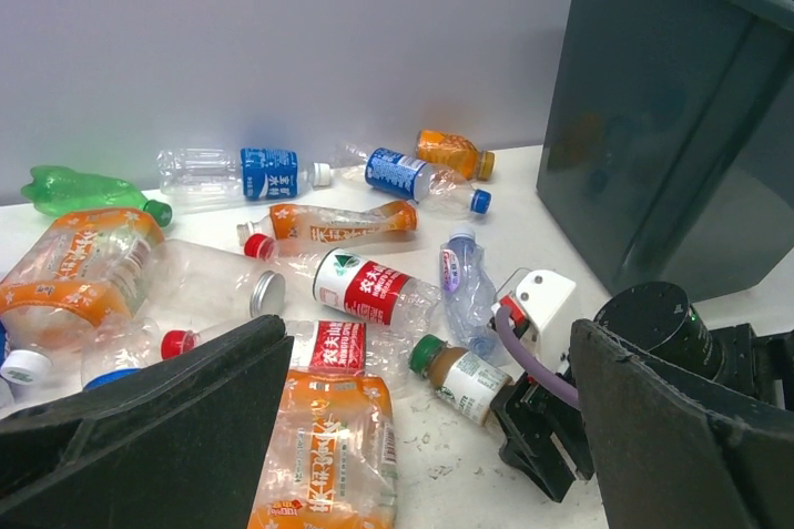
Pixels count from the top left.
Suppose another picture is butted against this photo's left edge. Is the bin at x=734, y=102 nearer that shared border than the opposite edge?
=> no
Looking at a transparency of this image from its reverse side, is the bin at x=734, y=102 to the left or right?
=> left
